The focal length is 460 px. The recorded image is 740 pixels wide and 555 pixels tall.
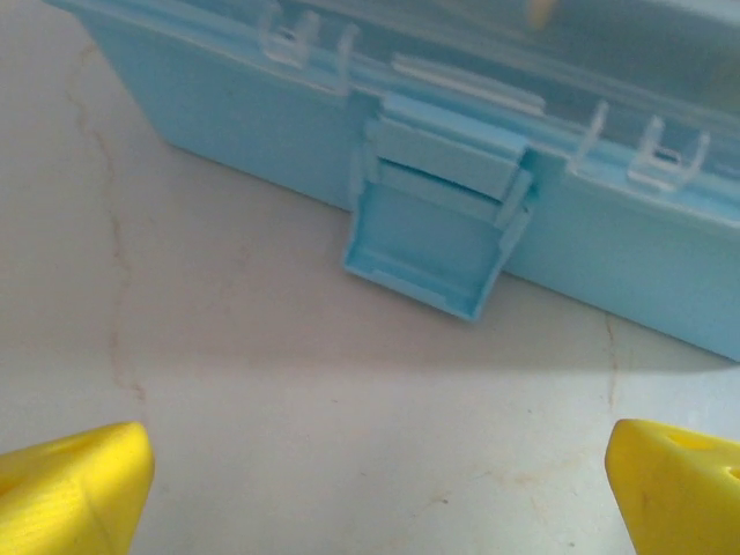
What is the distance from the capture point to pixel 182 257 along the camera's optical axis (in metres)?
0.162

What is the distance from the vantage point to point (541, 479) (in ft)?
0.435

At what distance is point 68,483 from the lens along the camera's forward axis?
0.071 meters

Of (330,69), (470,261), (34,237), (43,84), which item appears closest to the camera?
(330,69)

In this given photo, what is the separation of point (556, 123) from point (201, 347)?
0.122 metres

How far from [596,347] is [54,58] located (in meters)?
0.253

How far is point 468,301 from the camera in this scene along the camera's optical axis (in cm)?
14.5

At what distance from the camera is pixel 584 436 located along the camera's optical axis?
13.7cm

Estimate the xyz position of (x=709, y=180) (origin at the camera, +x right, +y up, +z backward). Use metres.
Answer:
(0.067, 0.019, -0.089)

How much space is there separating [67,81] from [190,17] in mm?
120

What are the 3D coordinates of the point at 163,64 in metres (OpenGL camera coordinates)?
(-0.060, 0.062, -0.131)

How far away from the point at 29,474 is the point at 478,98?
4.23 inches

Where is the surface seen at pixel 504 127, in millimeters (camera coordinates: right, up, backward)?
(29, 32, -97)

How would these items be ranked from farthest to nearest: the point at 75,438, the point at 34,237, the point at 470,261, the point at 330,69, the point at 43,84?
1. the point at 43,84
2. the point at 34,237
3. the point at 470,261
4. the point at 330,69
5. the point at 75,438

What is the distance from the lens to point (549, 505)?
13.0 centimetres

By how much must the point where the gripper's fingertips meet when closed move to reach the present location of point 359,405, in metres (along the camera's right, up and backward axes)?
(-0.005, -0.005, -0.047)

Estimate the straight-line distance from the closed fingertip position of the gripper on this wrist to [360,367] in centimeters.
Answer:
5.3

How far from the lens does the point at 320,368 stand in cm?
14.6

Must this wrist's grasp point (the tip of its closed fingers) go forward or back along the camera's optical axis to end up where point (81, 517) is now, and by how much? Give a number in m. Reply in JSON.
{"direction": "back", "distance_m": 0.019}

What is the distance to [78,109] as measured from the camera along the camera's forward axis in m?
0.190

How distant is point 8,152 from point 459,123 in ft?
0.606

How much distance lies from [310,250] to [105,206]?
0.081 meters

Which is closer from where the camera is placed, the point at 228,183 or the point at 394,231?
the point at 394,231

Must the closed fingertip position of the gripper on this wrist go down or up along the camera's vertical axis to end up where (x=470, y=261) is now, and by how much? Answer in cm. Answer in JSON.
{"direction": "up", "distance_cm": 3.9}

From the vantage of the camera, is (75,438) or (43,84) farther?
(43,84)

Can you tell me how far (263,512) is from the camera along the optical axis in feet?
0.422

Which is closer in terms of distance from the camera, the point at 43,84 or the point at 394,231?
the point at 394,231
